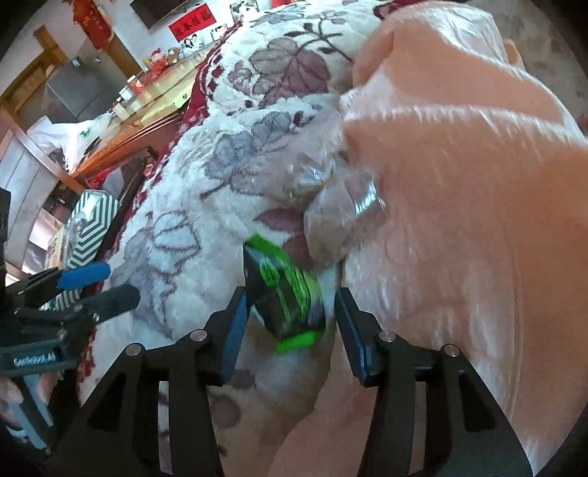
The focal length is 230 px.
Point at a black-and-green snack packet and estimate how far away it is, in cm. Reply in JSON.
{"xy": [285, 294], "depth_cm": 11.1}
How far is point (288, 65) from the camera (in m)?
0.266
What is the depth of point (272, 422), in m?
0.114
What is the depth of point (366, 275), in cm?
12.9
